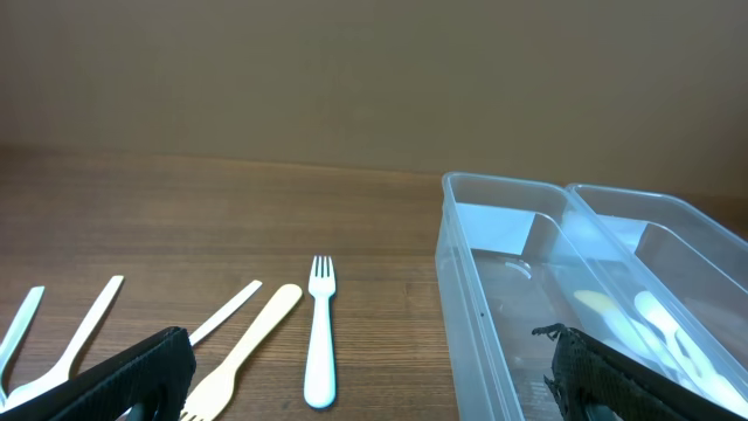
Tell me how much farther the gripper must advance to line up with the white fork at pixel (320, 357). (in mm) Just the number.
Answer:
142
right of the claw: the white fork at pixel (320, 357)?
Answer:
No.
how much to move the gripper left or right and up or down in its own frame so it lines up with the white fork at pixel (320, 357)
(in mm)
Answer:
left 42 / down 157
